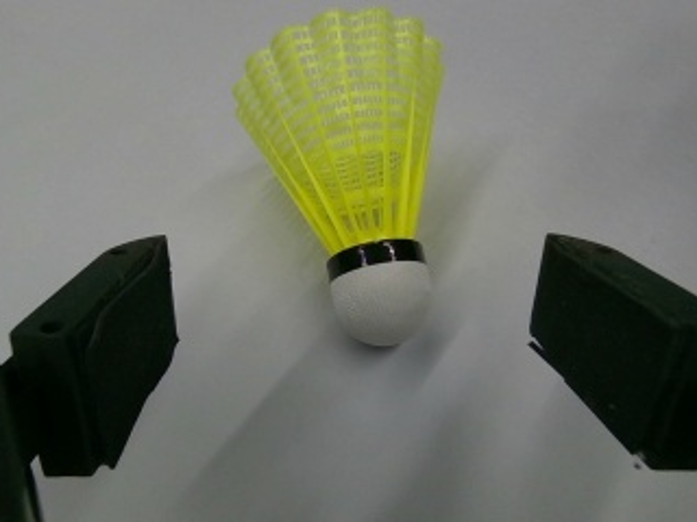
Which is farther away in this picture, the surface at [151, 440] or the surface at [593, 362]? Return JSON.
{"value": "surface at [151, 440]"}

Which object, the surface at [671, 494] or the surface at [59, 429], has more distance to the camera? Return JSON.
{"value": "surface at [671, 494]"}

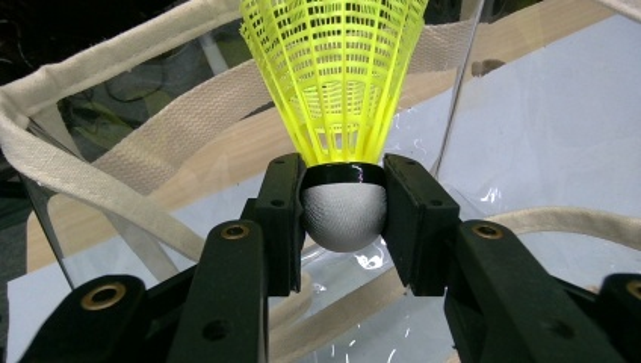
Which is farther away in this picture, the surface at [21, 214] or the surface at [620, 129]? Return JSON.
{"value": "surface at [21, 214]"}

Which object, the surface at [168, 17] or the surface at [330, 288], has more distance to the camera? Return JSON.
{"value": "surface at [330, 288]"}

